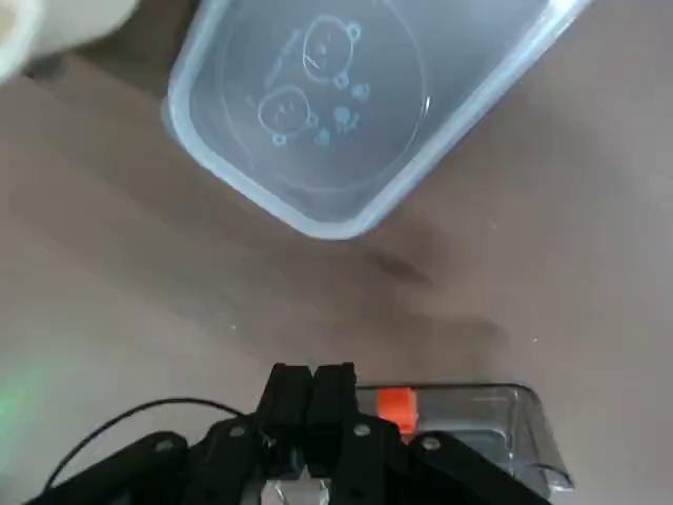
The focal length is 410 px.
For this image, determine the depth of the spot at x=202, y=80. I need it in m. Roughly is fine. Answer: 0.18 m
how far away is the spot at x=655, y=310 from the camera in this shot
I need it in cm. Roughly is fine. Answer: 22 cm
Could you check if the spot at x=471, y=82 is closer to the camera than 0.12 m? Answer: nope
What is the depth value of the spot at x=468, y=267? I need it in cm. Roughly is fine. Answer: 22 cm
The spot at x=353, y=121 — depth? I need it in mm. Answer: 181 mm
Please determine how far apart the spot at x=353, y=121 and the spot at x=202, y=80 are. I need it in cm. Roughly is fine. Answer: 7 cm
